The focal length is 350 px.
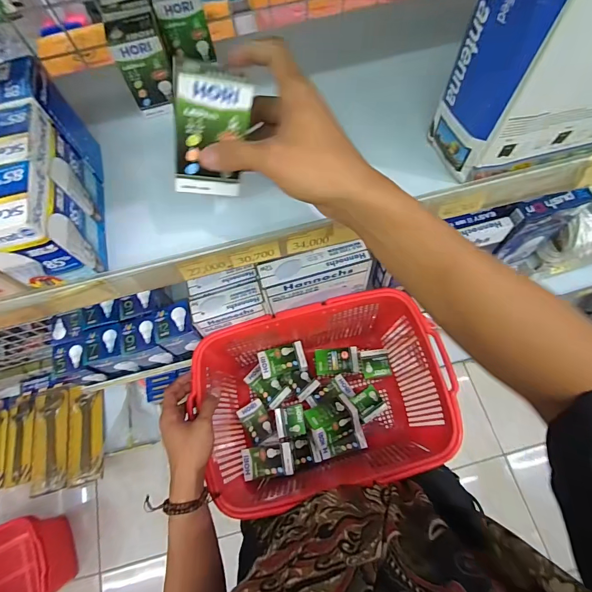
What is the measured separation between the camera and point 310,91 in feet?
0.871

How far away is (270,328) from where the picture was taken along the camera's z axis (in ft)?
2.063

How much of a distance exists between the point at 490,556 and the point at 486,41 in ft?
1.501

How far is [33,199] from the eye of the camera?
272mm

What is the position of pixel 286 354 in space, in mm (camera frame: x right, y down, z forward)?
(-19, 114, 698)

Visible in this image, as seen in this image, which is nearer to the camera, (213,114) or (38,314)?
(213,114)

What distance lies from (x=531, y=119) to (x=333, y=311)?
389 mm

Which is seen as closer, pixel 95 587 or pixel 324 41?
pixel 324 41

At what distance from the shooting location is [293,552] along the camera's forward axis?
0.341m

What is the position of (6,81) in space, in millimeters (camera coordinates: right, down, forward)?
(-257, -190, 315)

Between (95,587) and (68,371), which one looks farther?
(95,587)

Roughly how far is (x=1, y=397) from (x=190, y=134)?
72.74 inches

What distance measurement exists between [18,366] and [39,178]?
164.6 cm

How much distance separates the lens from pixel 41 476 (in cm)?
143.2

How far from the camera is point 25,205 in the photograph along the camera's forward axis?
0.263m

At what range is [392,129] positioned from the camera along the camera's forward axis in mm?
455

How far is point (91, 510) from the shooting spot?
4.983 ft

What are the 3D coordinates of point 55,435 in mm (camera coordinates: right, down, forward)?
(-992, 573, 1461)

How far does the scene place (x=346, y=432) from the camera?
2.225 feet

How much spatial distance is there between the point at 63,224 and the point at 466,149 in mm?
378

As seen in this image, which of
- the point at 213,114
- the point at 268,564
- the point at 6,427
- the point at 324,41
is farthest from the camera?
the point at 6,427

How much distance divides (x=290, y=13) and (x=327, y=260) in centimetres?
35.3

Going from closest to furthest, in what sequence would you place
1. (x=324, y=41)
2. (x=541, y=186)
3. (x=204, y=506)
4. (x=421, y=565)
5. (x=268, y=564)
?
(x=421, y=565)
(x=268, y=564)
(x=541, y=186)
(x=324, y=41)
(x=204, y=506)
